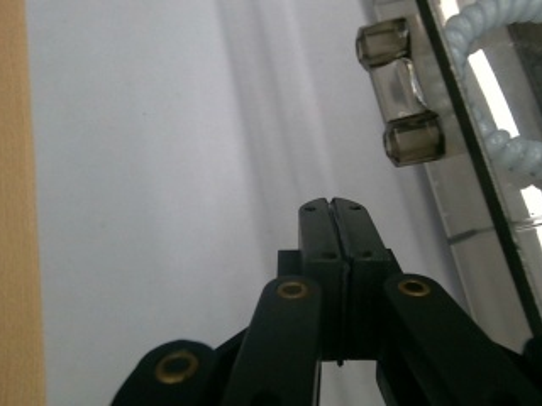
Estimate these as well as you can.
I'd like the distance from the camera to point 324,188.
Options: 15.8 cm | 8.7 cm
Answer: 15.8 cm
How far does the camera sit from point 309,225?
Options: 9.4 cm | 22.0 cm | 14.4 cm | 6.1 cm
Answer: 9.4 cm
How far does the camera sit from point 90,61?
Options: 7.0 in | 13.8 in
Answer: 7.0 in
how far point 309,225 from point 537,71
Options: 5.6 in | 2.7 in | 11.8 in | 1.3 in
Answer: 5.6 in
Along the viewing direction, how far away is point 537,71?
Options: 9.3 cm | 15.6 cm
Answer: 15.6 cm
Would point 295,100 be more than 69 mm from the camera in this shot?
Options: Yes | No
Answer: Yes
